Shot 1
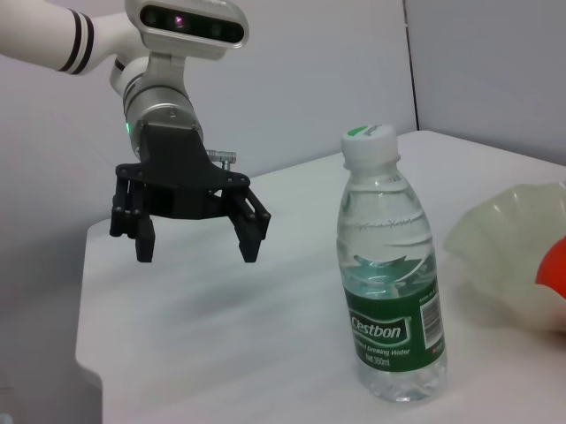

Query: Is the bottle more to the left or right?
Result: right
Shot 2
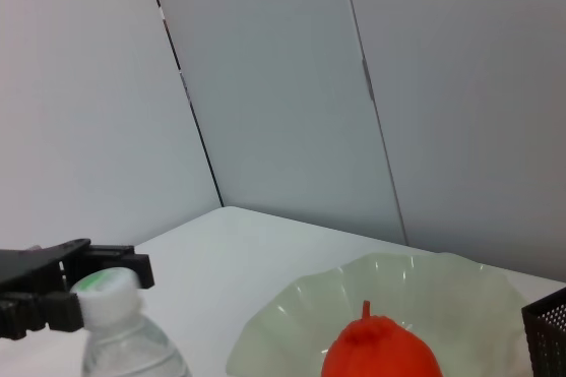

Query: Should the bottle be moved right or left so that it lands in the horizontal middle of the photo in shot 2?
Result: right
